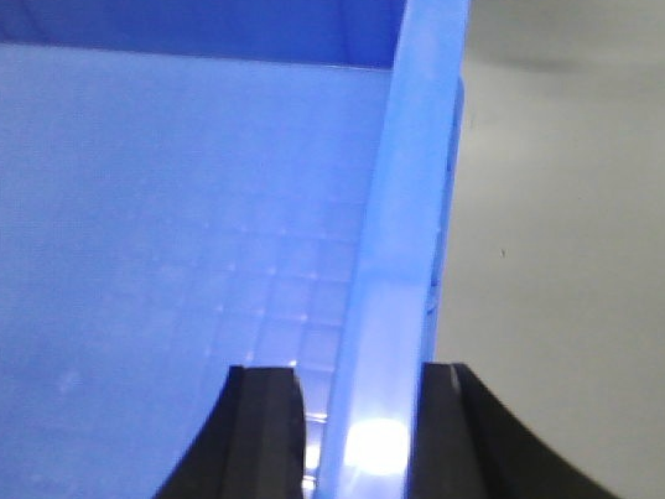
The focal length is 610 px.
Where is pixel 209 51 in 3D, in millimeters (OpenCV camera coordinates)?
(-72, -117, 361)

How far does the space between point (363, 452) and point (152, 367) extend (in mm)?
182

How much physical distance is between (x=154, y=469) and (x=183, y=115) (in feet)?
0.626

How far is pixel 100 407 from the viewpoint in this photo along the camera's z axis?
27.4 cm

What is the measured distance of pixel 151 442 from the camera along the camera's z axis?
10.52 inches

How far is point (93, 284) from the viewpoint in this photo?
0.304 m

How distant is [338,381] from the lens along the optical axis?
0.139 metres

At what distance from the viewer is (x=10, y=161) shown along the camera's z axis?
34.4 centimetres

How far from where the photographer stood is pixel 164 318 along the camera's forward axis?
0.957 ft

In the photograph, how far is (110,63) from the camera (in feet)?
1.219

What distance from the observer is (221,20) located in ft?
1.114

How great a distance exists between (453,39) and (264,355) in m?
0.156

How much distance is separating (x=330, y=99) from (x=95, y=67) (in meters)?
0.146

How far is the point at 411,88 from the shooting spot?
185 millimetres

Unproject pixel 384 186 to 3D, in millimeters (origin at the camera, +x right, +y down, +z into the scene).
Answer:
(14, -17, 167)

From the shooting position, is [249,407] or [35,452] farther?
[35,452]

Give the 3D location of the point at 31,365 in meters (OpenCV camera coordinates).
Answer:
(-0.140, 0.054, 0.290)

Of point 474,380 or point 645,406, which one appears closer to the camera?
point 474,380

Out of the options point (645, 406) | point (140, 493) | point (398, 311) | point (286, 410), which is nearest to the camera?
point (286, 410)

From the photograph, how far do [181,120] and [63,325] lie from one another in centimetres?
12.8

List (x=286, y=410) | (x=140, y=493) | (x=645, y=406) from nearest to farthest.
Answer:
(x=286, y=410), (x=140, y=493), (x=645, y=406)

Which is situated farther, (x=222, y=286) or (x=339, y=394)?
(x=222, y=286)
